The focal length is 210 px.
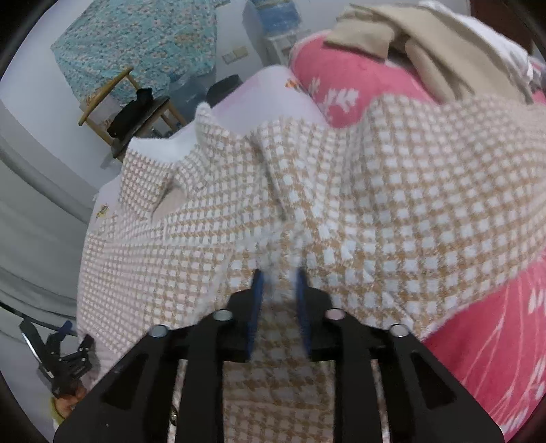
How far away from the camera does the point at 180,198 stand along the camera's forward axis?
0.789 feet

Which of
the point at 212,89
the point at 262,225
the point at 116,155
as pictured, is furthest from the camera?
the point at 212,89

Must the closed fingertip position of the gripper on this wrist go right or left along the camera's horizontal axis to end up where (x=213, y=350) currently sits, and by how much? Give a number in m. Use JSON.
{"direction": "left", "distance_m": 0.023}

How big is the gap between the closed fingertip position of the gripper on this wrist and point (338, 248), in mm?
43

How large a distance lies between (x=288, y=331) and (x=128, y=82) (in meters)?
1.729

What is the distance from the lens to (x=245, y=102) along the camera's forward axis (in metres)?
0.280

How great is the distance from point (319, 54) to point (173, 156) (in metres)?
0.291

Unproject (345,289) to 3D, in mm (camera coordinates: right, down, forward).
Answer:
(41, 38, 123)

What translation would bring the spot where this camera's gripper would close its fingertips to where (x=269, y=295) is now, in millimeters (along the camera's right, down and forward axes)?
(-7, 6, 1)

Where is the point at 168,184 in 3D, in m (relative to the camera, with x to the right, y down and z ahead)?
(-0.147, -0.056, 0.255)

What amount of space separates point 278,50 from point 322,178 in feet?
4.294

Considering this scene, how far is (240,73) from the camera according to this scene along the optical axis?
4.034 ft

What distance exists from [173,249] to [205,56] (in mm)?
1465

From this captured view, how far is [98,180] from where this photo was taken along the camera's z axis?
1.061m

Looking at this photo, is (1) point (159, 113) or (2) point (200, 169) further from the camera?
(1) point (159, 113)

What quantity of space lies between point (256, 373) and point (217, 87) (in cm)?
143.2

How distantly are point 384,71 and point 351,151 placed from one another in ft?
0.554

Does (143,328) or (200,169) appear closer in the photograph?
(143,328)

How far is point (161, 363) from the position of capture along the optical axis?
0.178 ft

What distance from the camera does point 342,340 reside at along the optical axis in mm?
66

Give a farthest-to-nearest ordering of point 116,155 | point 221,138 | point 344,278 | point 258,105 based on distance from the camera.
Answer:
point 116,155
point 258,105
point 221,138
point 344,278

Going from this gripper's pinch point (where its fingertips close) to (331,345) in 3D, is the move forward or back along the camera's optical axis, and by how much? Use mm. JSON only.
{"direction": "back", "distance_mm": 61}

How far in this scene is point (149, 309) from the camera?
0.175 m

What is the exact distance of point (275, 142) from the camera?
6.73 inches

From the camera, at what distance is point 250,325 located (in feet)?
0.266

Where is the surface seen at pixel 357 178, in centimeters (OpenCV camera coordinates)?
(5.5, -3.4, 13.9)
